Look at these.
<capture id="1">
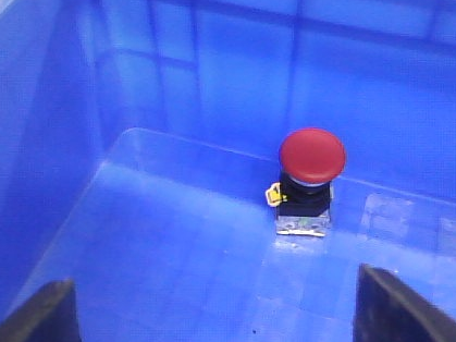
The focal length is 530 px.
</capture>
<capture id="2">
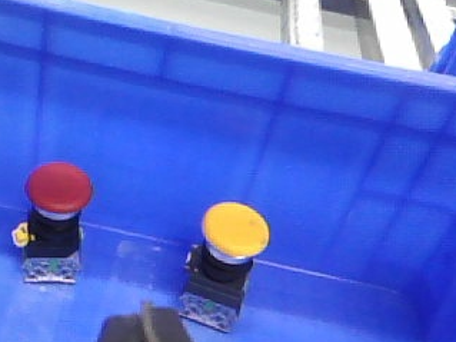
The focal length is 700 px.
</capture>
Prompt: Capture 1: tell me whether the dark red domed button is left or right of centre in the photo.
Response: Right.

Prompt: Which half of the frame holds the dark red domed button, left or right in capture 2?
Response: Left.

